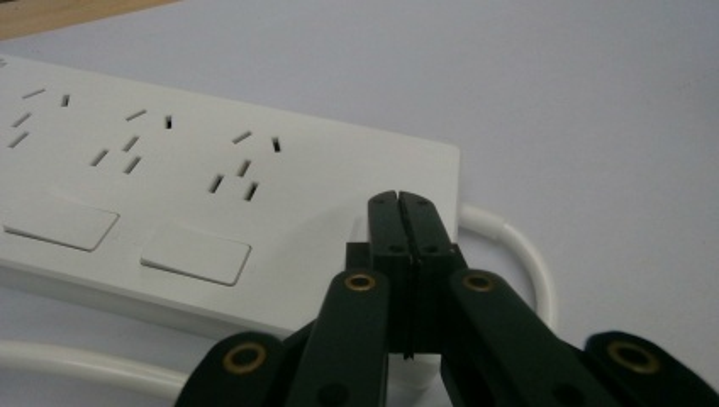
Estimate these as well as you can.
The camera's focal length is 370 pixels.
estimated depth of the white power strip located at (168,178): 12.5 cm.
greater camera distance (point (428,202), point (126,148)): Point (126,148).
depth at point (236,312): 10.0 cm.
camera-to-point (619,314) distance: 13.4 cm.
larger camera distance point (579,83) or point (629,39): Point (629,39).
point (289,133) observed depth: 14.2 cm.
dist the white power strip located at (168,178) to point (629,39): 30.3 cm.
